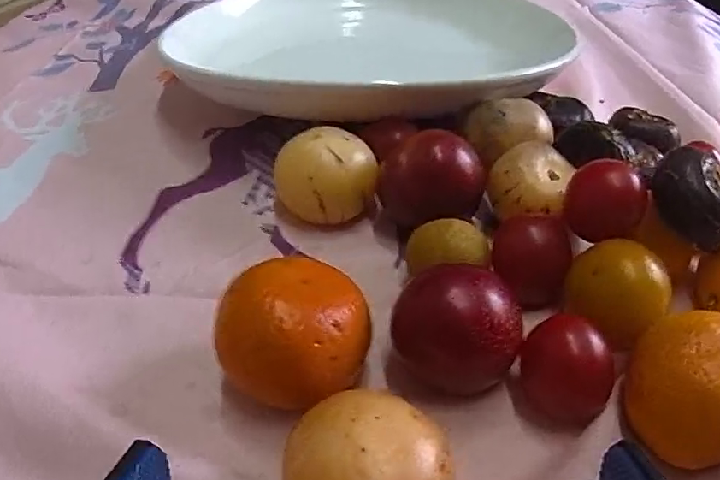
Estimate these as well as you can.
Operator: The small orange fruit at pixel 697,391 stays where it is. Does the large orange at pixel 293,321 need to be moved left or right to reach it?
Robot: right
Operator: The dark fruit at pixel 697,198 is where the white plate at pixel 331,47 has to end up. Which way does it move, left or right?
Robot: right
Operator: Is the large orange at pixel 293,321 farther from or closer to the camera than the white plate at pixel 331,47? State which.
Robot: closer
